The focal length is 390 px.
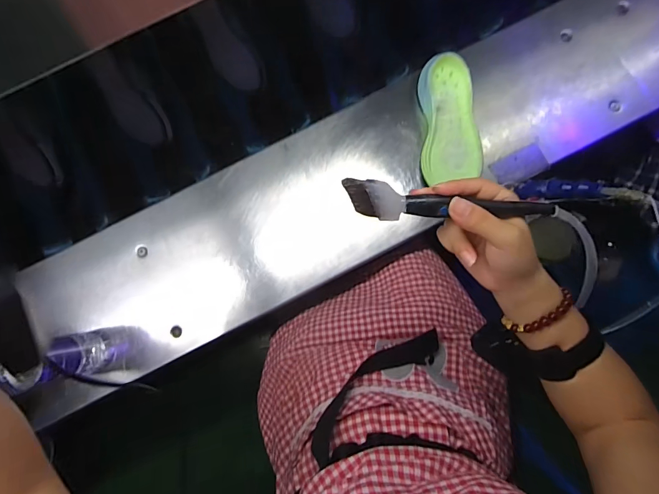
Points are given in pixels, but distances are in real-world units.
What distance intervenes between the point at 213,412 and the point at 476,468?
3.238ft

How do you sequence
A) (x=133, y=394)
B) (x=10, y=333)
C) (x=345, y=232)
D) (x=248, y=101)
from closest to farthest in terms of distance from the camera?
(x=10, y=333), (x=248, y=101), (x=133, y=394), (x=345, y=232)

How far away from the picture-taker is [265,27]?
67.4 cm

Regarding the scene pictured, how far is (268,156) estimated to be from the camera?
62.9 cm

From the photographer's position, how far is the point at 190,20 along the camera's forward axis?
66.6 cm

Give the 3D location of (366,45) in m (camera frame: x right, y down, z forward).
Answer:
(0.069, -0.380, 0.730)

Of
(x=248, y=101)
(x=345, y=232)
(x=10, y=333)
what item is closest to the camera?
(x=10, y=333)

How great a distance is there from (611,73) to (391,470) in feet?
2.336

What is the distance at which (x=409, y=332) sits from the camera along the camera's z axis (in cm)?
57.5

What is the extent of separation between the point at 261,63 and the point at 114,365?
0.557 metres

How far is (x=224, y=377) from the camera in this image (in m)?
1.217

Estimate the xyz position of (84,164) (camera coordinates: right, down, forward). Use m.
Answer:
(-0.440, -0.147, 0.695)

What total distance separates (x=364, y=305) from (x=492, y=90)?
42.1 cm

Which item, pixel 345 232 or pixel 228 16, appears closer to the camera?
pixel 228 16

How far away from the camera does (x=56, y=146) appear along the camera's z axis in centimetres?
68.1

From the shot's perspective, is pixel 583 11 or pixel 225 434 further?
pixel 225 434

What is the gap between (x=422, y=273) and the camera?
64.7cm

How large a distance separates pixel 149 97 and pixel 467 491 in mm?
723

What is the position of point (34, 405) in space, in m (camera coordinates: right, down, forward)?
(-0.419, 0.225, 0.551)

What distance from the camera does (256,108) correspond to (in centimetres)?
69.1

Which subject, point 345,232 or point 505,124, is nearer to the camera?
point 505,124

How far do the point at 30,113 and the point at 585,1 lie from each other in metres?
0.956

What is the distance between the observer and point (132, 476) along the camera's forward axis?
1007mm
